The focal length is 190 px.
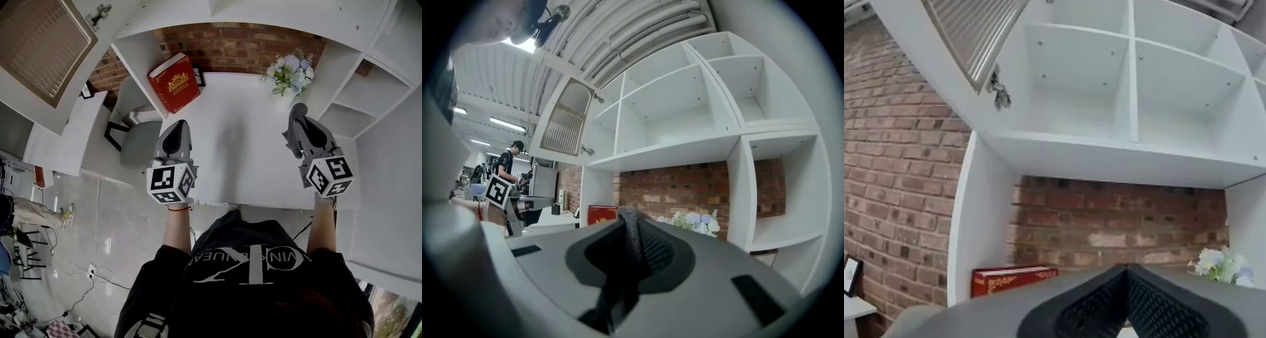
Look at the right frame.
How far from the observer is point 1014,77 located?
462mm

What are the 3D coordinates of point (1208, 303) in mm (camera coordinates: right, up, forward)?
(52, -52, 46)

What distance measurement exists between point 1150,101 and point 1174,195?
35.9 centimetres

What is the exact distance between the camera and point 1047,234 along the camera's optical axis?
1.925ft

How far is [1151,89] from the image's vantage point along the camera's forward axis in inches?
21.85

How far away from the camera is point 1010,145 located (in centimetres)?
38.7

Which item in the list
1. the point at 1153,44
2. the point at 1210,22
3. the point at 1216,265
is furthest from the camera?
the point at 1210,22

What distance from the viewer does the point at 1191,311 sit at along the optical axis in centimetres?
4.7

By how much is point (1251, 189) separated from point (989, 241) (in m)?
0.70

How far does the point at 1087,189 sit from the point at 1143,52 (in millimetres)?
447

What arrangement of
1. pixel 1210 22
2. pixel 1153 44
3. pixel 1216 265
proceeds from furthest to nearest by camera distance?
pixel 1210 22
pixel 1153 44
pixel 1216 265

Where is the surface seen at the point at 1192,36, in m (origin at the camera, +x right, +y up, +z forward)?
(0.524, 0.581, 0.563)

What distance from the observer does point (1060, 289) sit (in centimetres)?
8.2

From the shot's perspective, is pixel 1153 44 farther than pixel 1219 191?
No

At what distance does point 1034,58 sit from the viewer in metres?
0.55

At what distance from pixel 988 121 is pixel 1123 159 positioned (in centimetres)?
27.3

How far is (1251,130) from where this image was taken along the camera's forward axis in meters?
0.35

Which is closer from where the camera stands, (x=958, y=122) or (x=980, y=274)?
(x=980, y=274)

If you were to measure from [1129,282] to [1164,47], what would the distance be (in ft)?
1.81

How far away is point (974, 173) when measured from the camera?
14.07 inches

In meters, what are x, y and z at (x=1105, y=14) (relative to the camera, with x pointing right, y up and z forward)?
(0.147, 0.606, 0.615)

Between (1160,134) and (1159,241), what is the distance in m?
0.37
